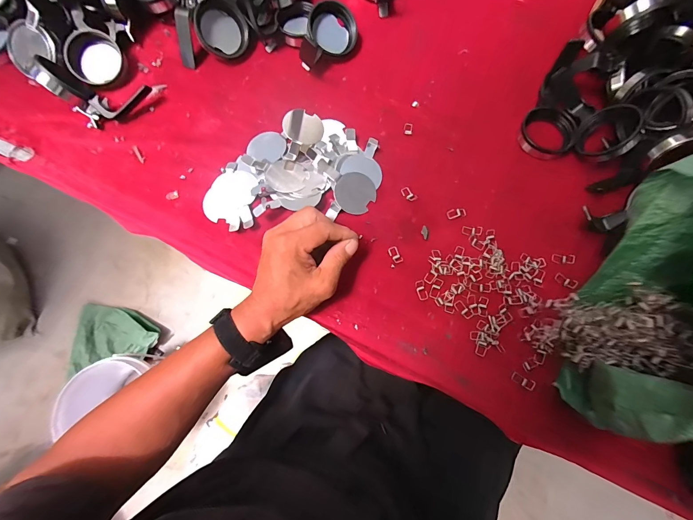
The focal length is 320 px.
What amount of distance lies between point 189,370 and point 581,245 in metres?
0.481

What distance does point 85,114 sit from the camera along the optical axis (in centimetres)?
46.3

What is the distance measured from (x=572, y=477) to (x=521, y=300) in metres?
1.103

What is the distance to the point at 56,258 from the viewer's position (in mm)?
1264

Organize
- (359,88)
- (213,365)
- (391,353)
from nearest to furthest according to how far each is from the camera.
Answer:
(213,365)
(391,353)
(359,88)

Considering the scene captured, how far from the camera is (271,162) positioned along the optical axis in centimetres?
42.8

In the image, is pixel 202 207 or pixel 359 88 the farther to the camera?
pixel 359 88

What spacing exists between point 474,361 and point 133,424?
360 millimetres

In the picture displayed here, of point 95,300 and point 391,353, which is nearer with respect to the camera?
point 391,353

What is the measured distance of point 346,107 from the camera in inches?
18.41

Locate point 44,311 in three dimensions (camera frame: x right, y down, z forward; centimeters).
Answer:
(-113.7, 19.7, 121.5)

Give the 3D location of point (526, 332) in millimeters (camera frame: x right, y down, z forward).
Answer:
(213, 87, 366)

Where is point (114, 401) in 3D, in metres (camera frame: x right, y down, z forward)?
(-0.231, 0.142, 0.318)

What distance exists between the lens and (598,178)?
42.0 cm

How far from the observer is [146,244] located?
1.219 meters

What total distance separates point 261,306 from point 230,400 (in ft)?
1.385

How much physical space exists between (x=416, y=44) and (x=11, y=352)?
163.3 cm

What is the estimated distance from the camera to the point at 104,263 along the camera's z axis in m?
1.238

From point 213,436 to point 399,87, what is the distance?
69.1 centimetres

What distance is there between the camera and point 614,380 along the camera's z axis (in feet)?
0.829

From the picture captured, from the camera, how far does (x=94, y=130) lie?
47.8 centimetres

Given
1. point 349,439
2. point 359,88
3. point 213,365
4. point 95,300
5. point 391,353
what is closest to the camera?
point 213,365

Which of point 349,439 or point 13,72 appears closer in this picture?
point 349,439
